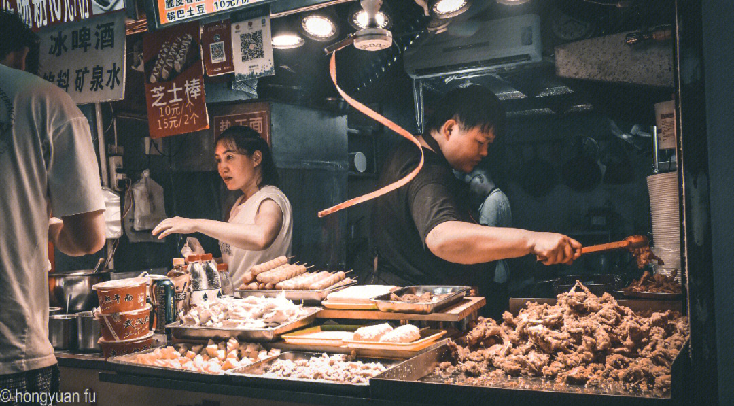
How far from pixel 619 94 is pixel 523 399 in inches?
92.3

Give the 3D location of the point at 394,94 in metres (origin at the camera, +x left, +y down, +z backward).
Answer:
(-0.22, -0.86, -4.17)

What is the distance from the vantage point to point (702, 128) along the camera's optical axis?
6.38 feet

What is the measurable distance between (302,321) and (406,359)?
79cm

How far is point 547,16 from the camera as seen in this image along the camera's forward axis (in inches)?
143

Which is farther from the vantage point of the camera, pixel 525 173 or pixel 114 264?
pixel 114 264

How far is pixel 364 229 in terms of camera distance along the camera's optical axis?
4.34 m

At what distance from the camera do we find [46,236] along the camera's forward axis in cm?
232

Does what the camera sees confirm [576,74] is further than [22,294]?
Yes

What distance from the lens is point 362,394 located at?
2309 mm

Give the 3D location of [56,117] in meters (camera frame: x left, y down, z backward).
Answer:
(1.36, -0.37, -2.29)

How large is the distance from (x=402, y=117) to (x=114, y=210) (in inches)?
113

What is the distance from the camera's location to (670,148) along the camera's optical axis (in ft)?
10.8

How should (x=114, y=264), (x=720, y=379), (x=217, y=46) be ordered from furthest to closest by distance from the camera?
(x=114, y=264) → (x=217, y=46) → (x=720, y=379)

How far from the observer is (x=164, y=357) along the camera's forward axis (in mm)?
3002

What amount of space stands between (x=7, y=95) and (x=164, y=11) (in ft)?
6.58

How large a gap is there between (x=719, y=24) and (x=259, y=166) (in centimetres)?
358

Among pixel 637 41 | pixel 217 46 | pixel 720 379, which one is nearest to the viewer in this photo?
pixel 720 379

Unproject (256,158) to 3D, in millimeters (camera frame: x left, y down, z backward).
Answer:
(992, -397, -4703)

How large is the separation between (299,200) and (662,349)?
310cm

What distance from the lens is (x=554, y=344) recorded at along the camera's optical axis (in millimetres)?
2422

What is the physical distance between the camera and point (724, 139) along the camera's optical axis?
6.30 ft

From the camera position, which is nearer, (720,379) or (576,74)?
(720,379)
